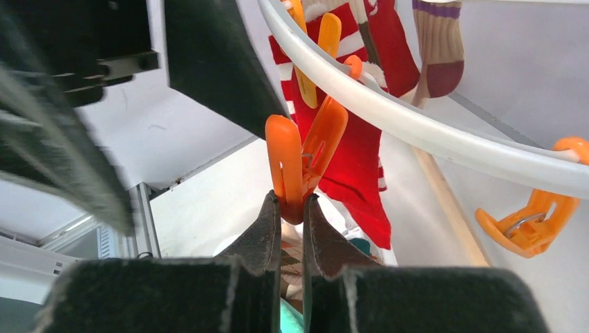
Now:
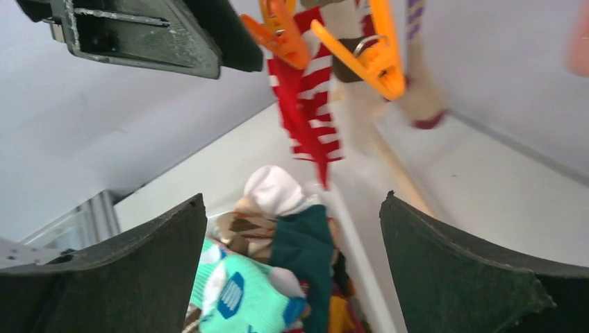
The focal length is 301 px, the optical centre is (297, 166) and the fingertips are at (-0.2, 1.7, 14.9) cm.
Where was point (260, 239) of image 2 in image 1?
[296, 277]
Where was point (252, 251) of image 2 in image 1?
[290, 293]
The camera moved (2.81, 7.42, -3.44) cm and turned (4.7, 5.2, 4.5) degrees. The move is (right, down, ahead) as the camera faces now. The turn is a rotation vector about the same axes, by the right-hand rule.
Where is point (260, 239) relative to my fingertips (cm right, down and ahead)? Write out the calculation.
Match in image 1: (296, 277)
Lens distortion: small
Without the rotation = (296, 277) rotated by (-4.7, -5.2, -4.5) degrees = (278, 307)
Parallax in y = 307 − 239 = 68 px
Pixels from centre = 307 − 166 = 141 px
Depth = (focal length × move down − pixels from centre × move ahead) / parallax = (301 × 7.42 − 141 × (-3.44)) / 68 = (2233.42 − (-485.04)) / 68 = 2718.46 / 68 = 40.0 cm
Right of the camera ≈ -4.8 cm
Down from the camera ≈ 9.8 cm
From the fingertips = (right, down, depth) − fingertips = (-4.8, 9.8, 40.0) − (-0.2, 1.7, 14.9) = (-4.6, 8.1, 25.1) cm
Would closing now pinch that exact spot? no
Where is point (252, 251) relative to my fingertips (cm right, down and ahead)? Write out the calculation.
Match in image 1: (290, 293)
Lens distortion: small
Without the rotation = (290, 293) rotated by (-4.7, -5.2, -4.5) degrees = (273, 325)
Parallax in y = 325 − 251 = 74 px
Pixels from centre = 325 − 166 = 159 px
Depth = (focal length × move down − pixels from centre × move ahead) / parallax = (301 × 7.42 − 159 × (-3.44)) / 74 = (2233.42 − (-546.96)) / 74 = 2780.38 / 74 = 37.6 cm
Right of the camera = (x − centre x) × depth / focal length = (252 − 297) × 37.6 / 301 = -5.6 cm
Down from the camera = (y − centre y) × depth / focal length = (251 − 166) × 37.6 / 301 = 10.6 cm
From the fingertips = (right, down, depth) − fingertips = (-5.6, 10.6, 37.6) − (-0.2, 1.7, 14.9) = (-5.4, 8.9, 22.7) cm
Would closing now pinch that exact spot? no
